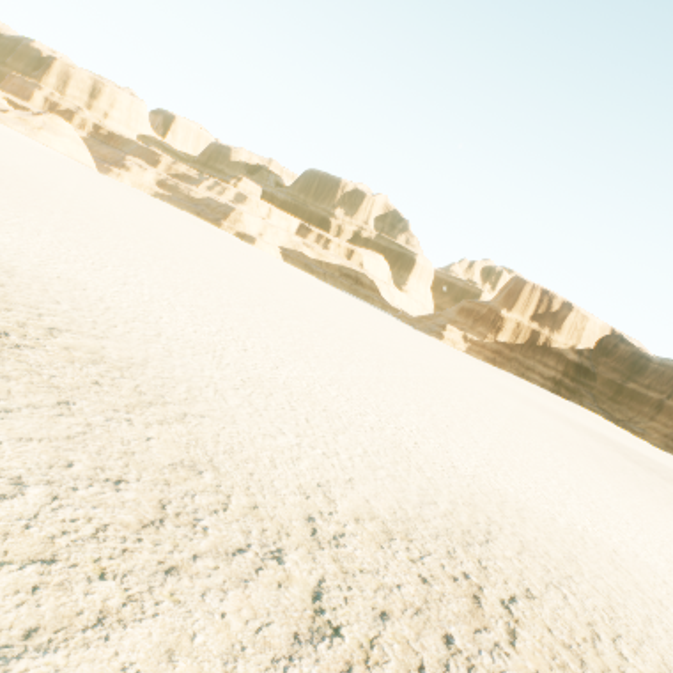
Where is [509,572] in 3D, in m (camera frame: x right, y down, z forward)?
(1.83, 2.51, 5.60)

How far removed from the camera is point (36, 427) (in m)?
4.37

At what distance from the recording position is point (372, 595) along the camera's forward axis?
398cm

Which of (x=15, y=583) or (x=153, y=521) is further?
(x=153, y=521)

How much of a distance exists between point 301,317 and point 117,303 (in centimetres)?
1296

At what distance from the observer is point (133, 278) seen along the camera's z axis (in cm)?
1314

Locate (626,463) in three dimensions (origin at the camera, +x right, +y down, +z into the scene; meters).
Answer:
(15.37, 6.79, 28.23)

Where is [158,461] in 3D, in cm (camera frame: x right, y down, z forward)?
(-144, 105, 468)

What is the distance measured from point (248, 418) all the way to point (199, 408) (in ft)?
2.18

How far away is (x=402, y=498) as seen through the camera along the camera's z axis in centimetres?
647

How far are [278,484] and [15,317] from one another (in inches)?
146

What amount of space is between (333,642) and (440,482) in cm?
489

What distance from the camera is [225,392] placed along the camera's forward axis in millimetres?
7558

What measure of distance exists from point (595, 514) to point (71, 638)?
10806 millimetres

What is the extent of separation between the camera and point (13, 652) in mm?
2335

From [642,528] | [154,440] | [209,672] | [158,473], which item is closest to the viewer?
[209,672]

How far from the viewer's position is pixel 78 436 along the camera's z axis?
4.52 meters

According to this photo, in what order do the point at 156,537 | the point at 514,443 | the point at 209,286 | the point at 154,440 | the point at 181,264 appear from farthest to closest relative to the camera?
the point at 181,264 > the point at 209,286 > the point at 514,443 > the point at 154,440 > the point at 156,537

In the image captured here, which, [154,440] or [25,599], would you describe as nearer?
[25,599]

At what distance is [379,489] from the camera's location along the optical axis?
6416 millimetres

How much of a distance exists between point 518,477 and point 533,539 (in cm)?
388

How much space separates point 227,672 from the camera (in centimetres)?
268

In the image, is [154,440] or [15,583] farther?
[154,440]
